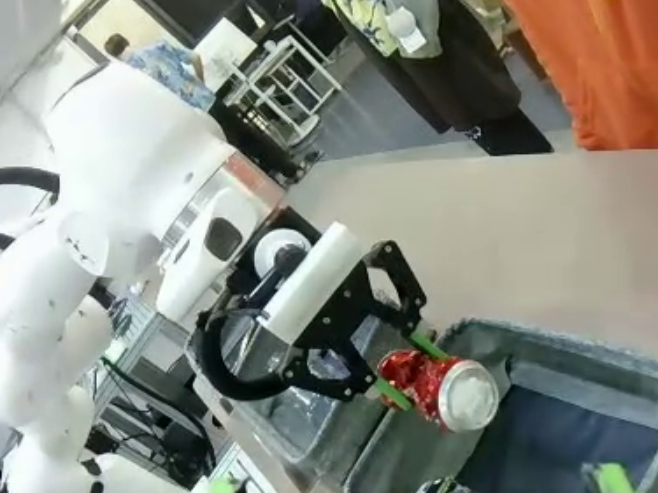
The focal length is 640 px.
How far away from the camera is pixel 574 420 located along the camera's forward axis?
0.515 metres

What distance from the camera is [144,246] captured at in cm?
47.4

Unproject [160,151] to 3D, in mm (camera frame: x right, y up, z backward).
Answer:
(-120, 68, -438)

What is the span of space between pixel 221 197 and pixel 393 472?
327mm

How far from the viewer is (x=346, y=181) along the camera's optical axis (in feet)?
4.456

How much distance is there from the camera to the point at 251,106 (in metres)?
5.181

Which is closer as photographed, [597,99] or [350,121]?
[597,99]

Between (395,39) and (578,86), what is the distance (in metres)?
0.977

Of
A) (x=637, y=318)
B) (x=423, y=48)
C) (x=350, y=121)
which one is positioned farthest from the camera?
(x=350, y=121)

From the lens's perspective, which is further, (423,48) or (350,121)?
(350,121)

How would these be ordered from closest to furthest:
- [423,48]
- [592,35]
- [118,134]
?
[118,134]
[592,35]
[423,48]

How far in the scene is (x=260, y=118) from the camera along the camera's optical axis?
521.1 centimetres

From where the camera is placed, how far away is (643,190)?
25.57 inches

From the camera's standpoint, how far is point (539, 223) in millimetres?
758

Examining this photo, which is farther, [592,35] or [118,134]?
[592,35]

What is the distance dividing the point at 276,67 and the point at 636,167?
4923mm

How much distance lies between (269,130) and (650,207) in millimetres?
4764

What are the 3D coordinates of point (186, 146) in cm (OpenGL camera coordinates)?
(-10.2, 7.2, -44.3)

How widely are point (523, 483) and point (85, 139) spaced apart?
458 millimetres

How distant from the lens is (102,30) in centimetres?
545.4

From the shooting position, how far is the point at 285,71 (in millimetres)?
5364

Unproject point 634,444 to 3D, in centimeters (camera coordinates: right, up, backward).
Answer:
(24.3, -15.8, -45.0)

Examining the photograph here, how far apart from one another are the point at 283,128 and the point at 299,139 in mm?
163
